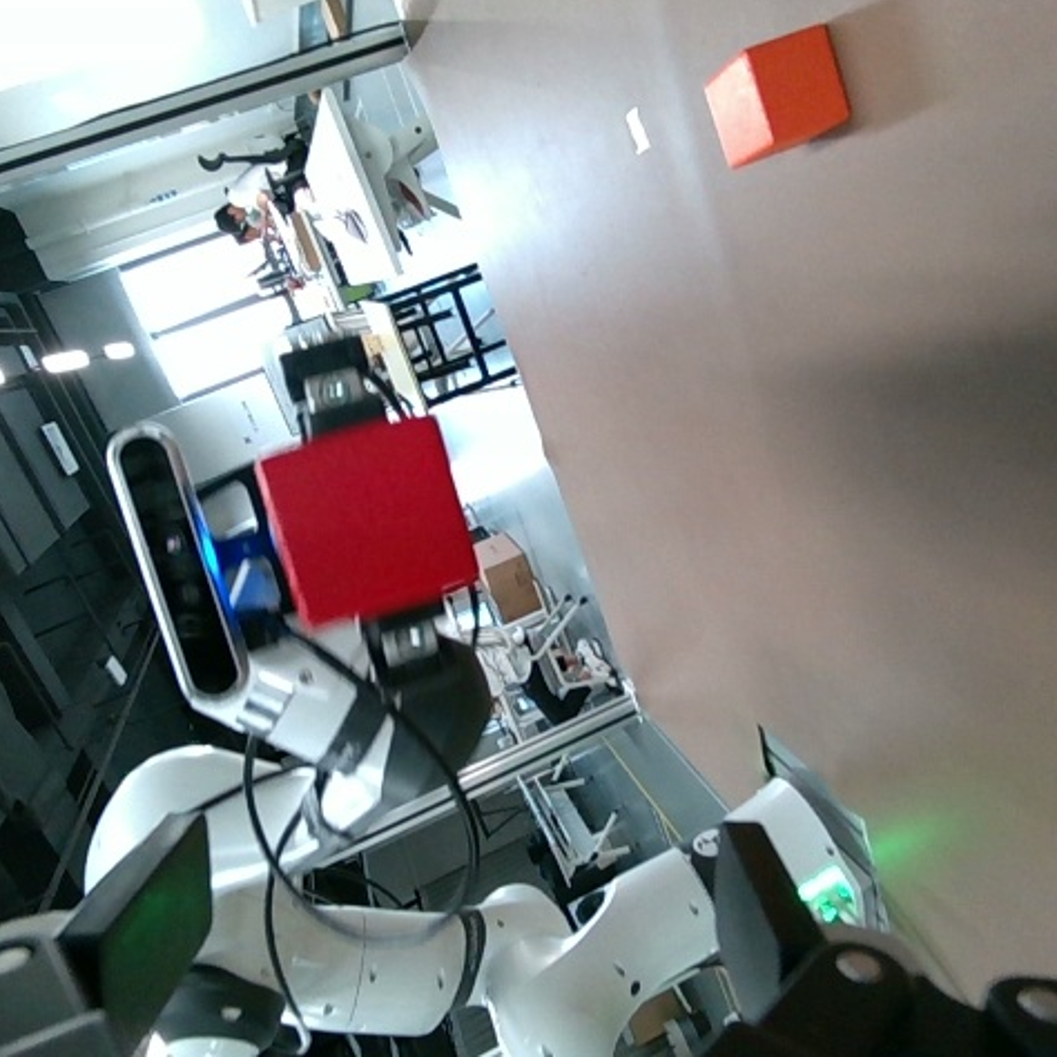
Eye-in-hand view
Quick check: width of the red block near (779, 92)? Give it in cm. 7 cm
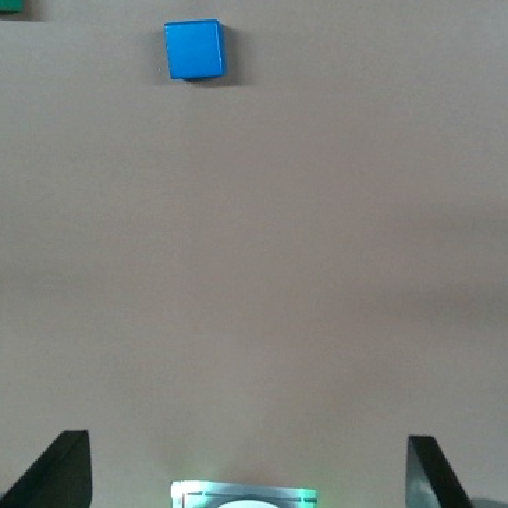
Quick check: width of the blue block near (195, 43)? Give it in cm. 5 cm
